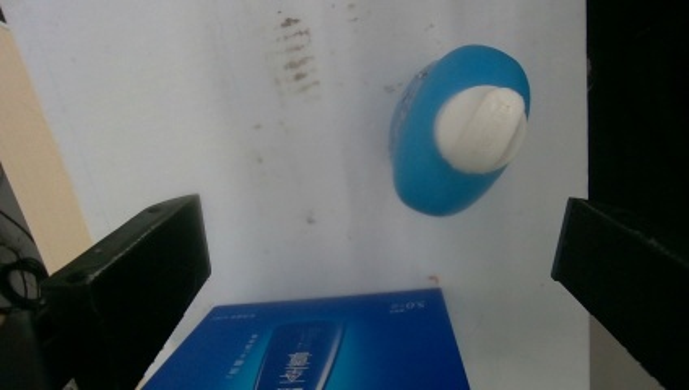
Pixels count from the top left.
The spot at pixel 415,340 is 7.9 cm above the table.
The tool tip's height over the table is 21.7 cm.
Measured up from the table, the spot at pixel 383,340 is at 7.7 cm.
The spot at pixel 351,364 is 10.3 cm above the table.
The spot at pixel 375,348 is 8.5 cm above the table.
